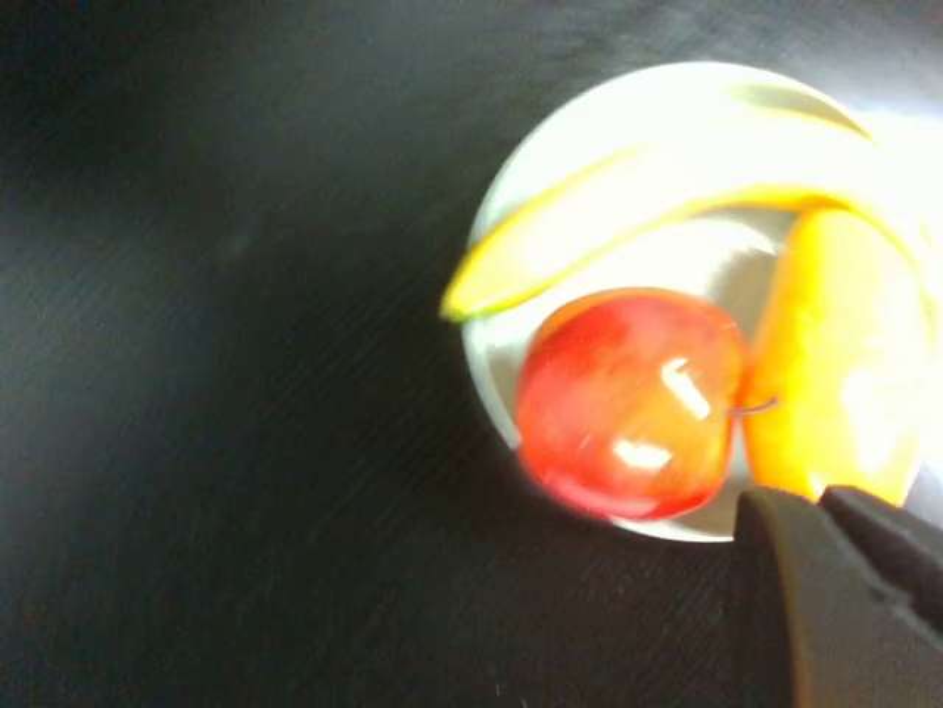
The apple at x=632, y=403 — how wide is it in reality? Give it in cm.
Something like 7.0 centimeters.
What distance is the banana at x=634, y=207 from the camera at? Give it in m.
About 0.348 meters.
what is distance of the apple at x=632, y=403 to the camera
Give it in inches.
Roughly 10.8 inches from the viewpoint.
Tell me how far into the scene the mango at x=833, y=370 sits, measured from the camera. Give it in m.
0.299 meters from the camera.
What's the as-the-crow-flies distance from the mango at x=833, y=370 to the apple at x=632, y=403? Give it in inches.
3.0 inches or so.
